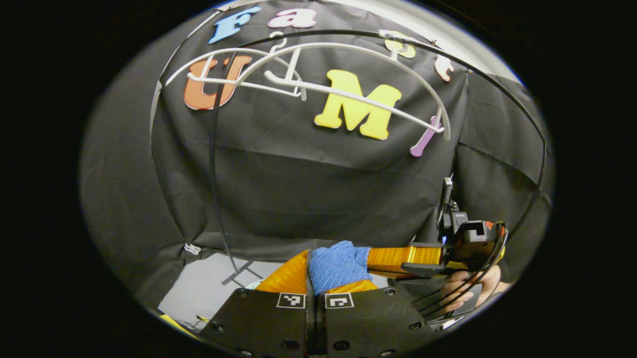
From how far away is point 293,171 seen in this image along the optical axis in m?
0.67

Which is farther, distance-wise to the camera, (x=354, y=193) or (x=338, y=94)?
(x=354, y=193)

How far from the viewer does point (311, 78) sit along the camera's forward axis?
503 millimetres

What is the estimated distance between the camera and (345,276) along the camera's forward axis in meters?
0.09

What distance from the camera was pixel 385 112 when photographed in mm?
571

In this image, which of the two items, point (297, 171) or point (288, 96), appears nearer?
point (288, 96)

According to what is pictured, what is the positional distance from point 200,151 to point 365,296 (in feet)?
2.62

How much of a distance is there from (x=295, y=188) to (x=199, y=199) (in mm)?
561

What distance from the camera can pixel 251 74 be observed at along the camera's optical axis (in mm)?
462

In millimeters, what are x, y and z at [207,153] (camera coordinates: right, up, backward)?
(-502, 147, -593)

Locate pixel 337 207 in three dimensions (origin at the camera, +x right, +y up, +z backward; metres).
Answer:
(0.101, -0.148, -0.782)

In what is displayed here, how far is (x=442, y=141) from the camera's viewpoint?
0.64m

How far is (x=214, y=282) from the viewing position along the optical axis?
74.3cm

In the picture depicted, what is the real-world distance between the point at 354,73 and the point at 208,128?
67.0 cm

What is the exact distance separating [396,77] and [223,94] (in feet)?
2.46

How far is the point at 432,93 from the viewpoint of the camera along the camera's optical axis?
173 millimetres

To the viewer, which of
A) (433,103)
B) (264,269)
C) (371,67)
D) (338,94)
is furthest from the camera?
(264,269)

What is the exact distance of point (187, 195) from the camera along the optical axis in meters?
0.66

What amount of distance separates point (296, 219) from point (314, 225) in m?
0.11

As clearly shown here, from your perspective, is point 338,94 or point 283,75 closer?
point 338,94

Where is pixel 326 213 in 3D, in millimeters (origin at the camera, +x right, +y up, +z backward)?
(45, -186, -797)

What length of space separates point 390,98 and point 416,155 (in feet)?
1.10

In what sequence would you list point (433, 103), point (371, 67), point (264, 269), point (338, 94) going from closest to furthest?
point (338, 94) → point (371, 67) → point (433, 103) → point (264, 269)
